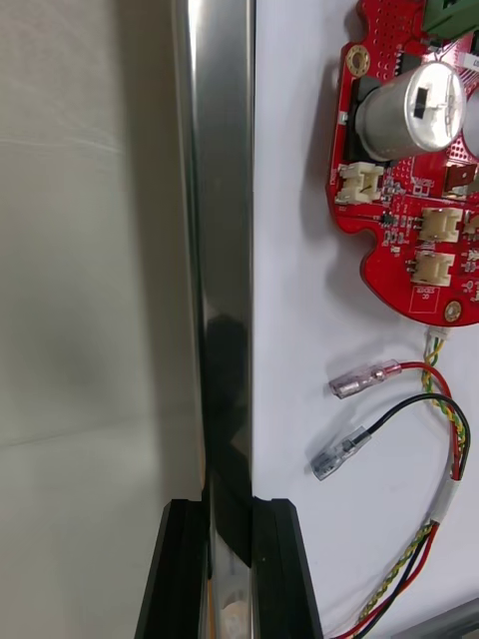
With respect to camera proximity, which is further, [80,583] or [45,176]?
[80,583]

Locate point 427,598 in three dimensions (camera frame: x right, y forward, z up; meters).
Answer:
(0.112, 0.221, -0.159)

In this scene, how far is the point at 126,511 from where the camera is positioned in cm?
12.3

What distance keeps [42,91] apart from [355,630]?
26.4 centimetres

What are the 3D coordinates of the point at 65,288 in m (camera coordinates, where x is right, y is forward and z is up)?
(-0.039, 0.092, 0.007)

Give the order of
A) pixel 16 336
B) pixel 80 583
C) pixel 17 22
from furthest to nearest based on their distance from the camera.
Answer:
pixel 80 583
pixel 16 336
pixel 17 22

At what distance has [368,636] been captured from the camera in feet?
0.69

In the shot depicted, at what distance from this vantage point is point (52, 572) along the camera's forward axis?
12.2cm

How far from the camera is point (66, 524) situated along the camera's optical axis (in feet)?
0.38

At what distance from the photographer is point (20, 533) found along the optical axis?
0.11 m

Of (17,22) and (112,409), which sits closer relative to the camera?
(17,22)

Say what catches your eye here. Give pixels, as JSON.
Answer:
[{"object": "bench", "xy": [297, 290]}, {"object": "tray", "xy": [220, 199]}]

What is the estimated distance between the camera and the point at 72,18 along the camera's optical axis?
0.07 metres

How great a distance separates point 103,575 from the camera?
0.13 meters

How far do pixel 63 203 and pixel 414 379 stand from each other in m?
0.13

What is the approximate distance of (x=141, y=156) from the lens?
88 mm

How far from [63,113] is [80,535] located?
117mm
